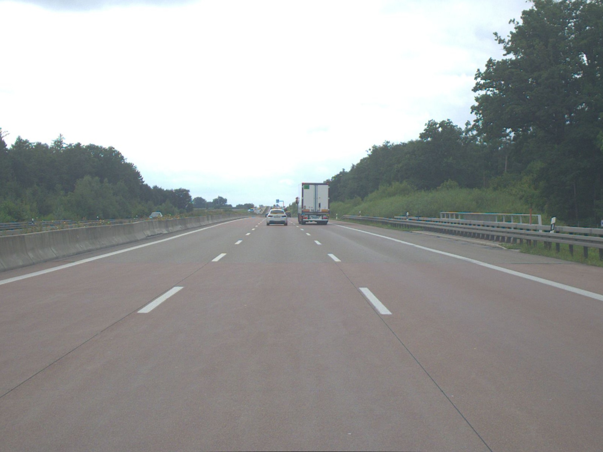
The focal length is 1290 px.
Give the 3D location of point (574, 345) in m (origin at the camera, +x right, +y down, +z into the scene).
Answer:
(3.03, 1.32, 14.33)

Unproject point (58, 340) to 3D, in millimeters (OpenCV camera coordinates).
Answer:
(-2742, 1291, 14615)

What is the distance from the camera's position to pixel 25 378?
11.5 meters

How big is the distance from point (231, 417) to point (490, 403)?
2097mm

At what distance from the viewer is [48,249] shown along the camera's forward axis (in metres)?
35.1

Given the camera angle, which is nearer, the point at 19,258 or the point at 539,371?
the point at 539,371

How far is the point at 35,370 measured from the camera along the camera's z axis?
1204cm

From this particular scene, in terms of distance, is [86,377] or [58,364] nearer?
[86,377]

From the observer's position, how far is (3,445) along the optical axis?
8151mm

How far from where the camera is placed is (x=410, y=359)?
515 inches

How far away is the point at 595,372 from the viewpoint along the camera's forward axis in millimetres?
12123

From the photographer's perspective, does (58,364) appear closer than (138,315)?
Yes

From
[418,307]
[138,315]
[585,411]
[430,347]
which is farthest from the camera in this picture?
[418,307]

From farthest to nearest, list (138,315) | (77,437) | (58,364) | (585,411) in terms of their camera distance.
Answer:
(138,315) → (58,364) → (585,411) → (77,437)

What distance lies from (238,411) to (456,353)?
14.8 ft

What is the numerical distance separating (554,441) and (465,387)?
252 cm

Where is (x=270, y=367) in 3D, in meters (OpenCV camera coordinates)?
(-0.29, 1.35, 12.41)

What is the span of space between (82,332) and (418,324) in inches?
174

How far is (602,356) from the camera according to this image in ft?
44.2

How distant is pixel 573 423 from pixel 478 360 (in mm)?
3890

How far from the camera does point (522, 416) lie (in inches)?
378

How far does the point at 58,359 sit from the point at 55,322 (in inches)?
160

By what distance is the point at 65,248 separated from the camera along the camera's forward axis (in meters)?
37.6
